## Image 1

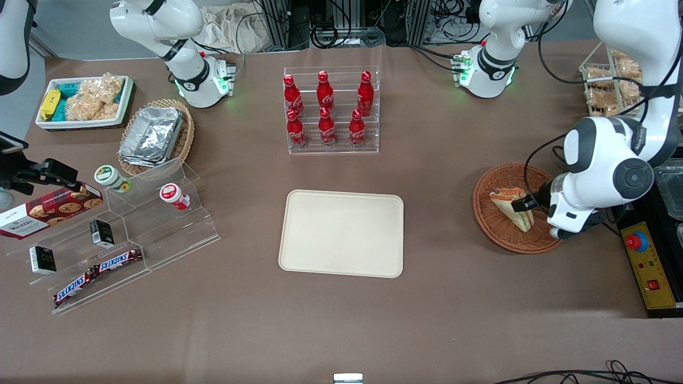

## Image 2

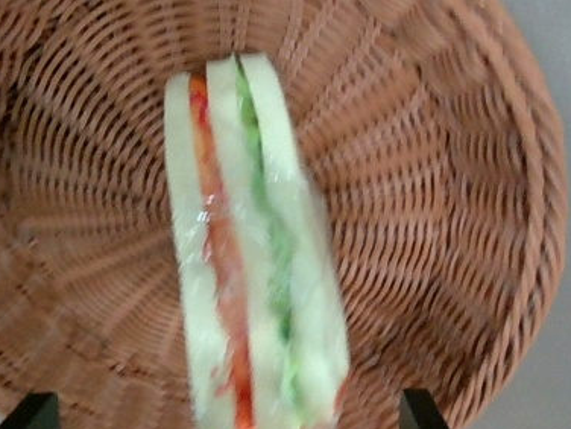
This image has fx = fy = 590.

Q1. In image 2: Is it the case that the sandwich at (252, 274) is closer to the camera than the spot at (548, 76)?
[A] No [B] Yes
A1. B

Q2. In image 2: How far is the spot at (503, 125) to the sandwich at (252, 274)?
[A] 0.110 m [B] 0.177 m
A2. A

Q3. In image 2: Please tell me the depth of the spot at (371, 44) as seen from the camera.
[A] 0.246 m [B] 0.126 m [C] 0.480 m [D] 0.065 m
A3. A

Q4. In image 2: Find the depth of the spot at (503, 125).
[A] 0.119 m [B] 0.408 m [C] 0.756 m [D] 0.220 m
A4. D

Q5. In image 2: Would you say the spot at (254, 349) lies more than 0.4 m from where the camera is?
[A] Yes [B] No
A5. B

